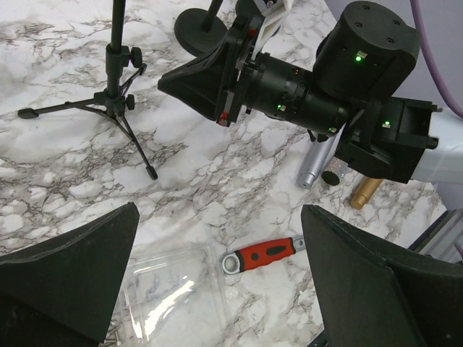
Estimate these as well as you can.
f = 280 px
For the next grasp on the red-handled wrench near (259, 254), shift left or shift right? Right.
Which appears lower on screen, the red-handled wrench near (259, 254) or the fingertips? The red-handled wrench near (259, 254).
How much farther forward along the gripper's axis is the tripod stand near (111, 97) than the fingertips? Approx. 23.5 centimeters.
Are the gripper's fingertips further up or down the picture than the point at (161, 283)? Up.
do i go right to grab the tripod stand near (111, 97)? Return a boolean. False
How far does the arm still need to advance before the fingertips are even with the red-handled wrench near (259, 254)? Approx. 11.1 centimeters.
